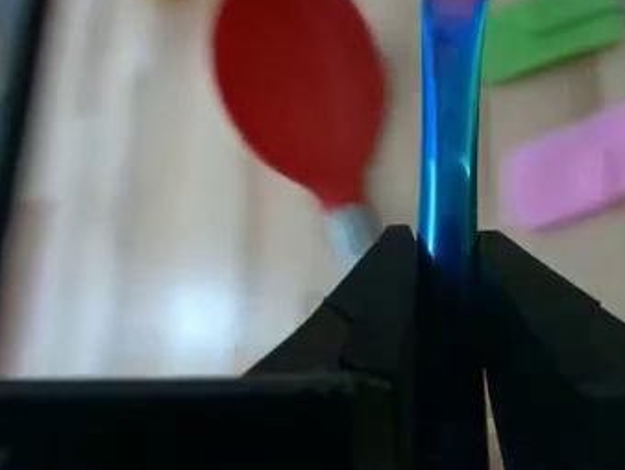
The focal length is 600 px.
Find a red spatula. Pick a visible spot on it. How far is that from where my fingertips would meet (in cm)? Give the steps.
Where the fingertips would meet: pixel (443, 254), depth ≈ 11.0 cm
Red spatula: pixel (298, 63), depth ≈ 25.5 cm
Forward = object depth − fingertip depth = 25.5 − 11.0 = 14.5 cm
Right of the fingertips ≈ -4.8 cm
Down from the fingertips ≈ -5.6 cm
Distance = √(forward² + right² + down²) = √(14.5² + (-4.8)² + (-5.6)²) = 16.3 cm
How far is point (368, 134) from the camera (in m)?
0.257
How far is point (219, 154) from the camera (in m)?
0.315
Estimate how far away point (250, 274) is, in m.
0.281
